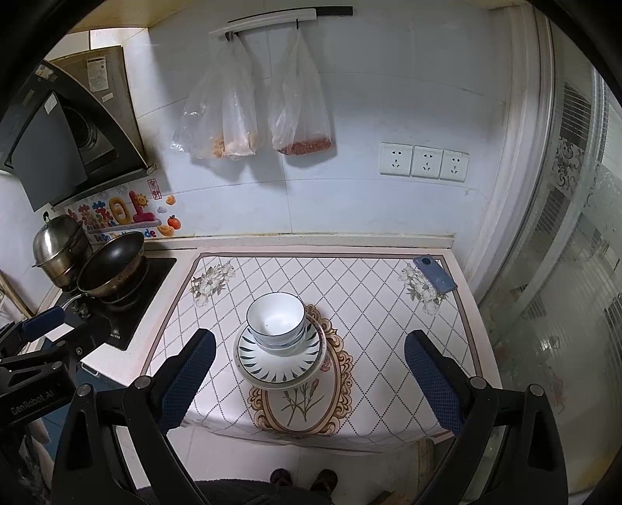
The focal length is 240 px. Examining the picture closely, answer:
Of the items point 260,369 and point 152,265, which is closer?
point 260,369

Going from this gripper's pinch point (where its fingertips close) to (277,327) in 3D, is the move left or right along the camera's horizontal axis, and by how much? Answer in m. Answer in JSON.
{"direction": "left", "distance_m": 0.068}

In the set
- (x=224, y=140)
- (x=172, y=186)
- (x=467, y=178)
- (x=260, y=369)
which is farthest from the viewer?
(x=172, y=186)

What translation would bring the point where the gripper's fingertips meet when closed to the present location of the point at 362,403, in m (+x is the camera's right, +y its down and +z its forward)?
(0.102, 0.235, 0.280)

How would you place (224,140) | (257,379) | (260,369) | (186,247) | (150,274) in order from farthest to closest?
(186,247) > (150,274) > (224,140) > (260,369) > (257,379)

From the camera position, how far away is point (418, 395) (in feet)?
1.32

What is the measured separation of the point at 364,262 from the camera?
702 mm

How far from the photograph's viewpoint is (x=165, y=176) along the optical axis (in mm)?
632

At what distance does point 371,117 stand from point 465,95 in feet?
0.88

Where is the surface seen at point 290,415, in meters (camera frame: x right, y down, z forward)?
(-0.038, 0.292, 0.401)

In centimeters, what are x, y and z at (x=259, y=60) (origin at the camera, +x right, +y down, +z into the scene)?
(-11.6, -46.8, 39.4)

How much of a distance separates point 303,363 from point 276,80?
616 millimetres

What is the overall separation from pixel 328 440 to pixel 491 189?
73.9 centimetres

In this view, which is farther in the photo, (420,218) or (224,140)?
(420,218)

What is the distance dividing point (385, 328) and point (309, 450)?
0.82 metres

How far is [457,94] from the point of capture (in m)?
0.40

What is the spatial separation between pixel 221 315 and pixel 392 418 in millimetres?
478

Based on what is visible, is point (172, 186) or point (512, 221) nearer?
point (512, 221)

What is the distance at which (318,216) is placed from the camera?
71.0 centimetres

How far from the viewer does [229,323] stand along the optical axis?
0.57 meters

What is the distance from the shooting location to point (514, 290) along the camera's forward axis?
0.48 m

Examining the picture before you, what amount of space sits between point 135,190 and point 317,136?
660 millimetres

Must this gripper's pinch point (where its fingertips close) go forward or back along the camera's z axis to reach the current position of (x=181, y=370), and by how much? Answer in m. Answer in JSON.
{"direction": "back", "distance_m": 0.050}

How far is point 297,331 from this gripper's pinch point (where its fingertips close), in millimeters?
308

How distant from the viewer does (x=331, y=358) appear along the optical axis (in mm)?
490

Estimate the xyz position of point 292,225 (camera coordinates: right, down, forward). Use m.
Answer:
(-0.053, -0.122, 0.741)

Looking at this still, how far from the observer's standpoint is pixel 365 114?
48.4 cm
